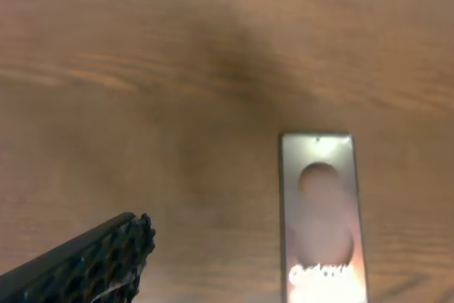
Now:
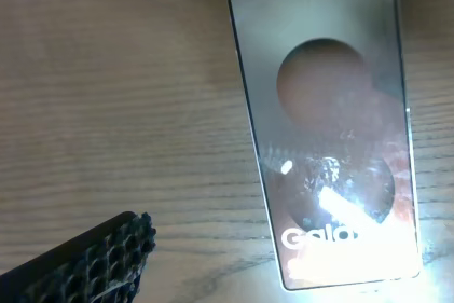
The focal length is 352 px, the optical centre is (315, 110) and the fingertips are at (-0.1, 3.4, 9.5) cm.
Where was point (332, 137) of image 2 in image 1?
[322, 214]
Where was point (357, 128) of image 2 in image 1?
[335, 211]
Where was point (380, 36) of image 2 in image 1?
[346, 163]
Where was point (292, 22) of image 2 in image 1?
[308, 152]
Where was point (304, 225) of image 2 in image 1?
[304, 263]
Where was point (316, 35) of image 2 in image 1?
[319, 160]
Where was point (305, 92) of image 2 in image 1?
[311, 187]
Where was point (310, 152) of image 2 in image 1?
[310, 220]
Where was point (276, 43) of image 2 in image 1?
[300, 160]
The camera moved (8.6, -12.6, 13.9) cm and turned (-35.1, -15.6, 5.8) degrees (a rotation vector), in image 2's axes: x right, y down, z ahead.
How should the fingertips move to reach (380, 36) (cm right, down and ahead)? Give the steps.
Same point in image 1: (346, 163)
Lens distortion: small
With the camera's turn undone = (346, 163) rotated by (35.1, 15.6, -5.8) degrees = (454, -82)
Shift in y = -82 − 36 = -118 px
Pixels from centre = -82 − 110 = -192 px
Depth = (focal length × move down − pixels from centre × move ahead) ÷ shift = (352 × (-12.6) − (-192) × 13.9) ÷ (-118) = (-4435.2 − (-2668.8)) ÷ (-118) = -1766.4 ÷ (-118) = 15.0 cm
Right of the camera = (x − centre x) × depth ÷ focal length = (380 − 315) × 15.0 ÷ 352 = 2.8 cm
Down from the camera = (y − centre y) × depth ÷ focal length = (36 − 110) × 15.0 ÷ 352 = -3.2 cm
From the fingertips = (right, down, depth) − fingertips = (2.8, -3.2, 15.0) − (-0.1, 3.4, 9.5) = (2.9, -6.6, 5.5) cm
If I closed now, would that point be between the fingertips? no
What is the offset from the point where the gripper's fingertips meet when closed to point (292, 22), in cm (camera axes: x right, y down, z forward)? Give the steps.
Same point in image 1: (308, 152)
Lens distortion: small
With the camera's turn undone = (308, 152) rotated by (35.1, 15.6, -5.8) degrees = (407, -89)
Shift in x = 407 − 292 = 115 px
Pixels from centre = 407 − 315 = 92 px
Depth = (focal length × move right − pixels from centre × move ahead) ÷ shift = (352 × 8.6 − 92 × 13.9) ÷ 115 = (3027.2 − 1278.8) ÷ 115 = 1748.4 ÷ 115 = 15.2 cm
Right of the camera = (x − centre x) × depth ÷ focal length = (292 − 315) × 15.2 ÷ 352 = -1.0 cm
Down from the camera = (y − centre y) × depth ÷ focal length = (22 − 110) × 15.2 ÷ 352 = -3.8 cm
From the fingertips = (right, down, depth) − fingertips = (-1.0, -3.8, 15.2) − (-0.1, 3.4, 9.5) = (-0.9, -7.2, 5.7) cm
If I closed now, would that point be between the fingertips? no
